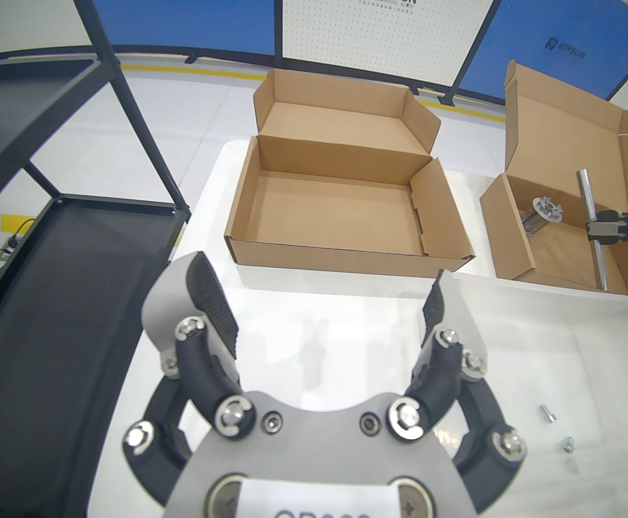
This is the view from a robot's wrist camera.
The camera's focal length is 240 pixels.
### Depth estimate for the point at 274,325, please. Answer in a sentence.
It's about 30.0 cm away.

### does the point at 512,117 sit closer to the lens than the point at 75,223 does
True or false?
true

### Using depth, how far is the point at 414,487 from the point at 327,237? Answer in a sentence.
They're about 33.6 cm apart.

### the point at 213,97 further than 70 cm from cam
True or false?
true

